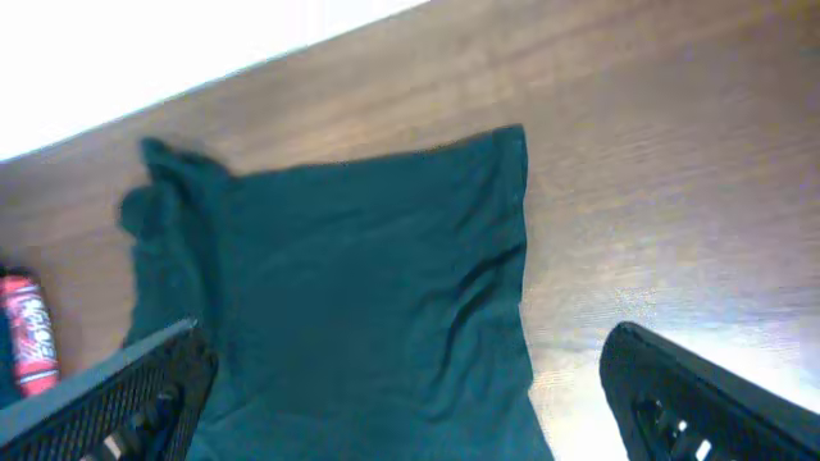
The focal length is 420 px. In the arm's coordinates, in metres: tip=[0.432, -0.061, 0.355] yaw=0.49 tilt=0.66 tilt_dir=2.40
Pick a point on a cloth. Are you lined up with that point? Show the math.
Cloth: pixel (340, 266)
Spot straight below the gripper: (493, 325)
Offset right in the image ≈ -0.175 m
Offset up in the image ≈ 0.064 m
Image right, in the arm's axes = (cos(yaw), sin(yaw)) = (cos(0.49), sin(0.49)) = (0.882, 0.471)
Image up, in the arm's axes = (-sin(yaw), cos(yaw)) = (-0.471, 0.882)
Move = offset right * image right + offset up * image up = -0.175 * (0.882, 0.471) + 0.064 * (-0.471, 0.882) = (-0.184, -0.026) m
New position = tip + move = (0.432, -0.061) + (-0.184, -0.026) = (0.248, -0.087) m
Distance to move = sqrt((-0.184)^2 + (-0.026)^2) = 0.186 m
Lined up (within 0.02 m)? 0.186 >= 0.02, so no
